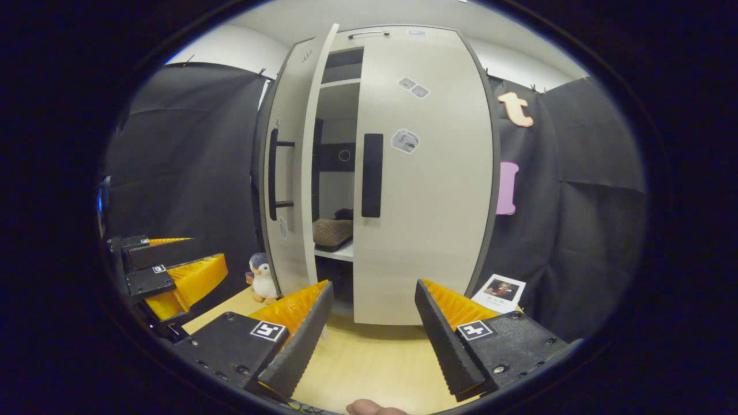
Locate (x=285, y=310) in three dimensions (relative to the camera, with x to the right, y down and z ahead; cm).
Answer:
(-5.4, 7.0, 9.2)

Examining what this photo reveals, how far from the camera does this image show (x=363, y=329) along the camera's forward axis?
0.509 meters

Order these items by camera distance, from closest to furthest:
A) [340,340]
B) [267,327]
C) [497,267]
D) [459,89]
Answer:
1. [267,327]
2. [459,89]
3. [340,340]
4. [497,267]

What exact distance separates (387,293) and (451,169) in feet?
1.126

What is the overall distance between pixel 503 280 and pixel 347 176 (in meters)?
0.830

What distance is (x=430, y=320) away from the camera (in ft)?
0.319

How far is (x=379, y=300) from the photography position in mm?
412

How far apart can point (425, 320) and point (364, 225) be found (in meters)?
0.273

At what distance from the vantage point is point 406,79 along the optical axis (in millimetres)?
279

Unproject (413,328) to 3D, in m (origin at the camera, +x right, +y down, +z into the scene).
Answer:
(0.149, 0.456, 0.507)

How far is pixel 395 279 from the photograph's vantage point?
1.281ft

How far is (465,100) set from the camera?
27.3 cm

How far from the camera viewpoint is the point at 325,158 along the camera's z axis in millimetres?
764

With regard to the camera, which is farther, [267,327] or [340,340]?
[340,340]

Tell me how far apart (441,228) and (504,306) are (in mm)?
427

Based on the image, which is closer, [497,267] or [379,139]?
[379,139]

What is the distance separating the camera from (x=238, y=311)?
45.3cm
